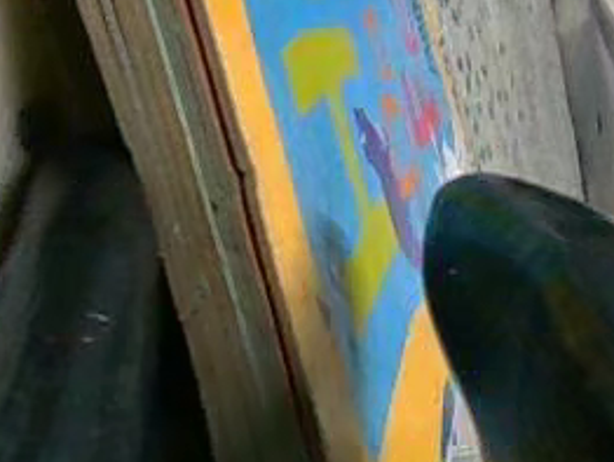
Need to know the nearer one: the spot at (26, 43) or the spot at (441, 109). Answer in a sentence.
The closer one is the spot at (26, 43).
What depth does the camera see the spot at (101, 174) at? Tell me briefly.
About 3.5 in from the camera.
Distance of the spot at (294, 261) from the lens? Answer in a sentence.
The depth is 3.8 in.
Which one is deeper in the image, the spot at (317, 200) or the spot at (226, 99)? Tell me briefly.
The spot at (317, 200).
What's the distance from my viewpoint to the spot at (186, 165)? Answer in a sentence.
The spot at (186, 165) sits about 3.5 in away.
